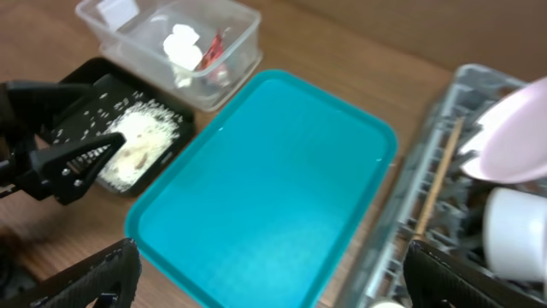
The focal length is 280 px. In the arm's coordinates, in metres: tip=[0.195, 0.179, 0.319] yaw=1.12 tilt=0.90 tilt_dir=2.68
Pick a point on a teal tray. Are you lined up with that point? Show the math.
Teal tray: at (242, 223)
Spot straight below the gripper: (267, 285)
Error right in the image ≈ -0.040 m
Error up in the image ≈ 0.086 m
Image right, in the arm's axes = (cos(yaw), sin(yaw)) = (cos(1.12), sin(1.12)) = (0.436, 0.900)
Image up, in the arm's axes = (-sin(yaw), cos(yaw)) = (-0.900, 0.436)
Move = error right × image right + error up × image up = -0.040 × (0.436, 0.900) + 0.086 × (-0.900, 0.436) = (-0.095, 0.001) m
Target = tip + move = (0.195, 0.179) + (-0.095, 0.001) = (0.100, 0.180) m
Length of the move = √((-0.095)² + 0.001²) = 0.095 m
Lined up (within 0.02 m)? 0.095 ≥ 0.02, so no
